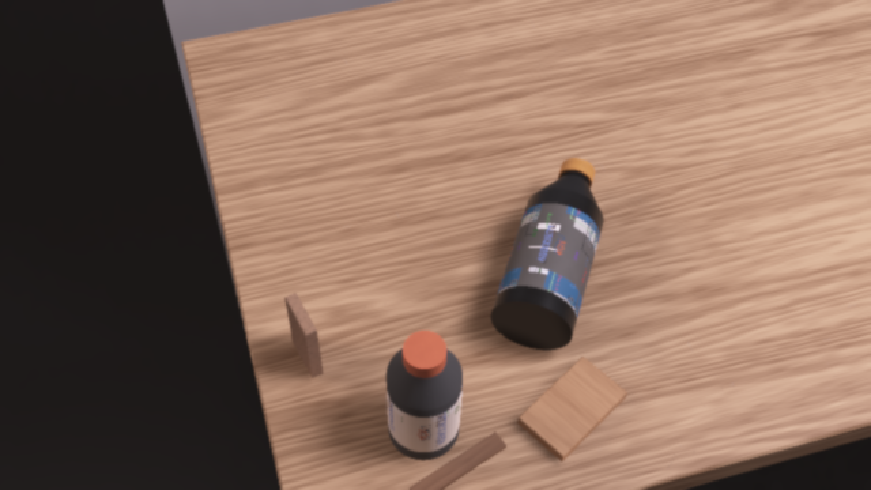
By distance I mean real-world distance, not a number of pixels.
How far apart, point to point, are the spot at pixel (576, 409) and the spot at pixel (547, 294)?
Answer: About 4 inches
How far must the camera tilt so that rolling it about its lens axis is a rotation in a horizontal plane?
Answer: About 35°
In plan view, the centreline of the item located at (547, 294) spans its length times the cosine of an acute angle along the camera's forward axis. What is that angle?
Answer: About 16°
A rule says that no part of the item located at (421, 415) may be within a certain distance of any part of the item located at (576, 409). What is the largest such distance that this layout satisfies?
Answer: About 2 inches
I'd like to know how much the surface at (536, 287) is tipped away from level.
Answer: About 4°
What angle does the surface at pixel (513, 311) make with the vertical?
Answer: About 0°
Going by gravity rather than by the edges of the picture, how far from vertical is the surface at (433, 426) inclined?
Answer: About 0°
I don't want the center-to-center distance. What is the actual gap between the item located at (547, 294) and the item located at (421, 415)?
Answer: About 3 inches
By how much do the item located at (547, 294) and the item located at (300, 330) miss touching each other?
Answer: About 5 inches
